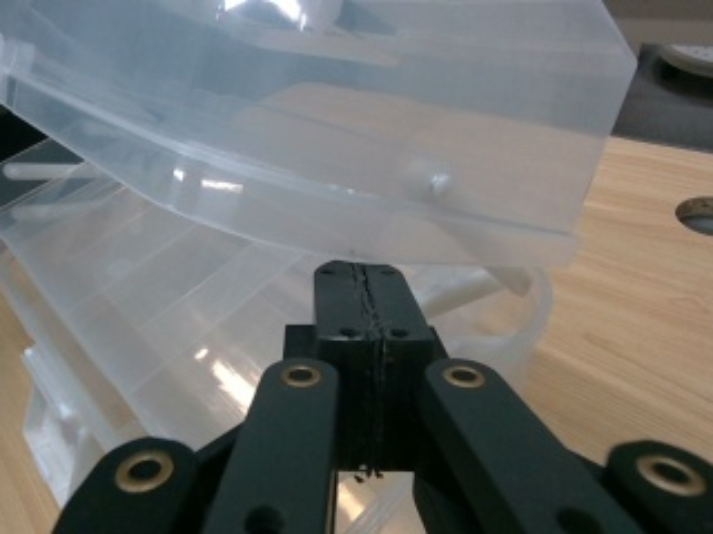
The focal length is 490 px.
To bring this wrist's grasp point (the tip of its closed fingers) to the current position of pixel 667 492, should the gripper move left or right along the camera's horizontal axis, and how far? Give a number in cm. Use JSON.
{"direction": "right", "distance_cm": 3.6}

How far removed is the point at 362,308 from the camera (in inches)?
3.75

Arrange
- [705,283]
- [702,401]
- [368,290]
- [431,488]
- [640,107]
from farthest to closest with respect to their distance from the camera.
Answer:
[640,107] > [705,283] > [702,401] > [368,290] > [431,488]

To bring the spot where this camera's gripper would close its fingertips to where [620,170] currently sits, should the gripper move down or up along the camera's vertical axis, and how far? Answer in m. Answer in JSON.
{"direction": "up", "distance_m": 0.090}

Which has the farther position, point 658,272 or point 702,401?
point 658,272

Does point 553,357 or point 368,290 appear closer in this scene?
point 368,290

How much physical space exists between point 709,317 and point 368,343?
0.313 m

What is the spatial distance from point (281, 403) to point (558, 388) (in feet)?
0.860

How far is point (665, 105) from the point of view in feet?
5.343

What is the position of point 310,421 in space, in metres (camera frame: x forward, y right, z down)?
(0.064, -0.006, 0.020)

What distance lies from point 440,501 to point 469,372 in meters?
0.020

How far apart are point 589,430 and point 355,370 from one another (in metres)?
0.235

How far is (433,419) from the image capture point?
0.236 ft

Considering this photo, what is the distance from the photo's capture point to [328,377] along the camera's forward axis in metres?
0.074

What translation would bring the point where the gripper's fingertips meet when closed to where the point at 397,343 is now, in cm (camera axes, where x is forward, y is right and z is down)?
(-3.0, 0.8, 0.7)

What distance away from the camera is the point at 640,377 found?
11.41 inches

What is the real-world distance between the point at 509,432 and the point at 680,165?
0.458 m

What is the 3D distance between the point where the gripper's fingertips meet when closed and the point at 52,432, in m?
0.226

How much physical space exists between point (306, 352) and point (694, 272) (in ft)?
1.124

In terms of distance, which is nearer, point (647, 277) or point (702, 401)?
point (702, 401)

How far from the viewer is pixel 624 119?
161.3 cm

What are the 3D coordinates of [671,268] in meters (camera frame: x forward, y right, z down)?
(0.346, 0.212, 0.001)

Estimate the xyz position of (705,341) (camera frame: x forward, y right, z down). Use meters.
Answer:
(0.301, 0.203, 0.044)

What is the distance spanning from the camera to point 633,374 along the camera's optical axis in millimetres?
291

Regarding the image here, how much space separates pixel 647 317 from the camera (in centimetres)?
31.9

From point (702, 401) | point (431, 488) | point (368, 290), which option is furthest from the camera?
point (702, 401)

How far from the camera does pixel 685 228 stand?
1.225ft
